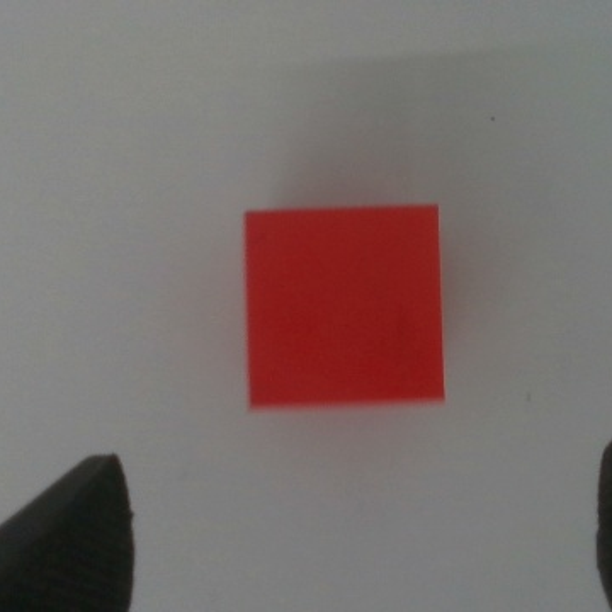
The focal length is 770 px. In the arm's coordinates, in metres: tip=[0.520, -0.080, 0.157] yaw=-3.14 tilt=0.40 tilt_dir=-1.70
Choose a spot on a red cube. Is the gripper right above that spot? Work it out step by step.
Red cube: at (345, 306)
Where the gripper would land: (341, 416)
Gap right in the picture: about 0.000 m
Gap up in the picture: about 0.033 m
Picture right, in the arm's axes = (cos(yaw), sin(yaw)) = (cos(-3.14), sin(-3.14)) = (-1.000, -0.002)
Picture up, in the arm's axes = (-sin(yaw), cos(yaw)) = (0.002, -1.000)
Move = gap right * picture right + gap up * picture up = 0.000 * (-1.000, -0.002) + 0.033 * (0.002, -1.000) = (0.000, -0.033) m
Target = tip + move = (0.520, -0.080) + (0.000, -0.033) = (0.520, -0.113) m
Length of the move = sqrt(0.000^2 + (-0.033)^2) = 0.033 m
Lined up (within 0.02 m)? 0.033 >= 0.02, so no
